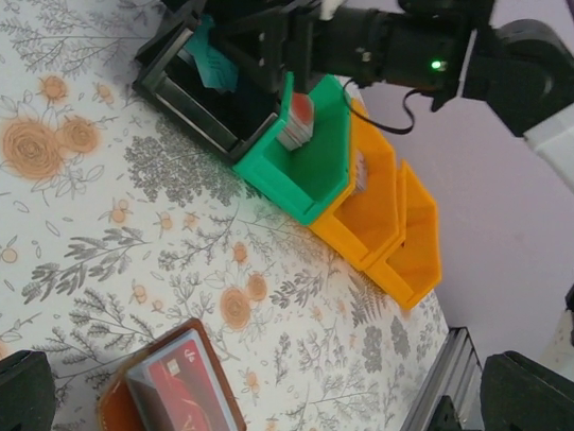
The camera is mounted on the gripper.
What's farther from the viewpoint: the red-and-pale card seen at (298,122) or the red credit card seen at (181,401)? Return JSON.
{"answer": "red-and-pale card"}

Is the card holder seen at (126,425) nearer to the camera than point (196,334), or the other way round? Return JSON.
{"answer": "card holder seen at (126,425)"}

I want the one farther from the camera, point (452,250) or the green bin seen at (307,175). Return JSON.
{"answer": "point (452,250)"}

